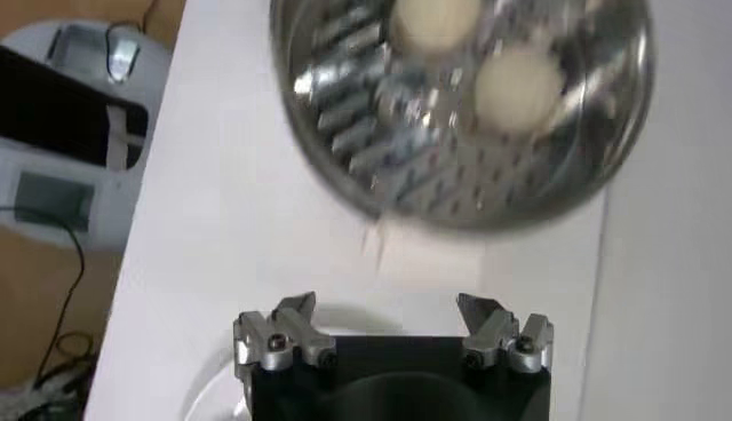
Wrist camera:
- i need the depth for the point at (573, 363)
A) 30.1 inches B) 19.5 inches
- B
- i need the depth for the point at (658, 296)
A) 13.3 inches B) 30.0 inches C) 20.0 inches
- C
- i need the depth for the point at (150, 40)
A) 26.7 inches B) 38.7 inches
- B
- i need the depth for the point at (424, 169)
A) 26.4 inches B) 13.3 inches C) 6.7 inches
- B
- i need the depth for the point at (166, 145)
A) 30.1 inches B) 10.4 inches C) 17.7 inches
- C
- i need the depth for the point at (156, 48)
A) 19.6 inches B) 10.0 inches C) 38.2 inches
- C
